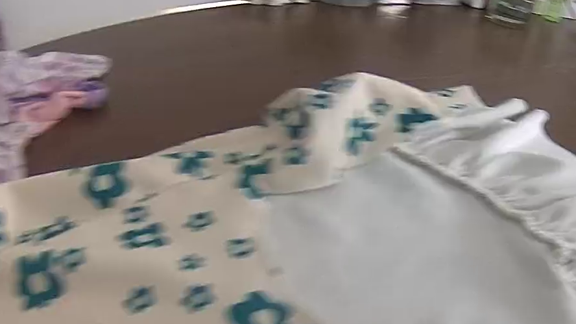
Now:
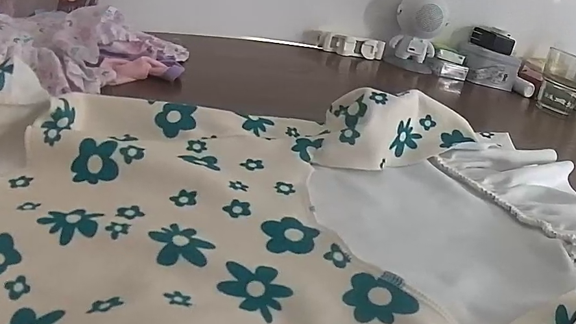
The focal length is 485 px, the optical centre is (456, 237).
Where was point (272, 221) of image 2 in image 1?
[235, 305]
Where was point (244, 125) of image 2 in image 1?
[180, 169]
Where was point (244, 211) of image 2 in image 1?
[204, 300]
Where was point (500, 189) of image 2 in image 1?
[470, 170]
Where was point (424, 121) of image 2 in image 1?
[376, 106]
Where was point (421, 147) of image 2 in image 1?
[377, 138]
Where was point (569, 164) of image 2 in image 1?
[541, 113]
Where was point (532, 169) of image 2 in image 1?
[502, 133]
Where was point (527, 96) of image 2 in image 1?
[476, 7]
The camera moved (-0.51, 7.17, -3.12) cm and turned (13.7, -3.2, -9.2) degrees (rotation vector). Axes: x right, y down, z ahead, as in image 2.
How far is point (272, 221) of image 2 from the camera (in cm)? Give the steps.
In image 1: (235, 305)
Lens distortion: too large to triangulate
Estimated depth ~ 23.1 cm
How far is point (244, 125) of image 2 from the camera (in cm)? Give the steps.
In image 1: (180, 169)
Lens distortion: too large to triangulate
Estimated depth ~ 29.8 cm
